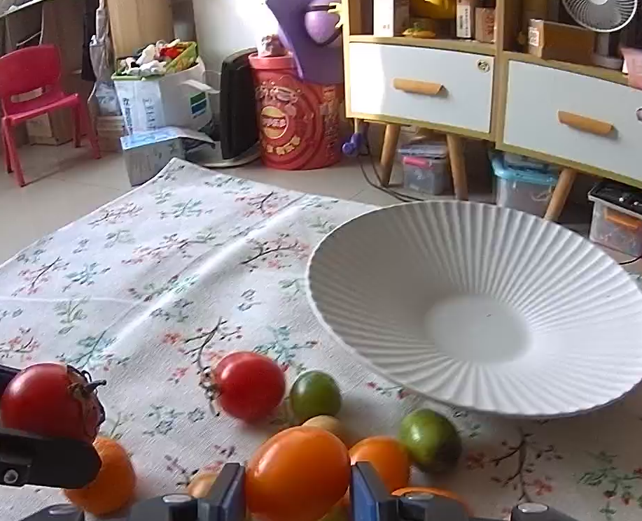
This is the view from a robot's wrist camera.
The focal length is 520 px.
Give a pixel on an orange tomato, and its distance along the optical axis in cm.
column 296, row 475, 12.4 cm

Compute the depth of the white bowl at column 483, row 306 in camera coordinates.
32.9 cm or so.

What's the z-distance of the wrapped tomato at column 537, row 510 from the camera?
This photo doesn't show any wrapped tomato.

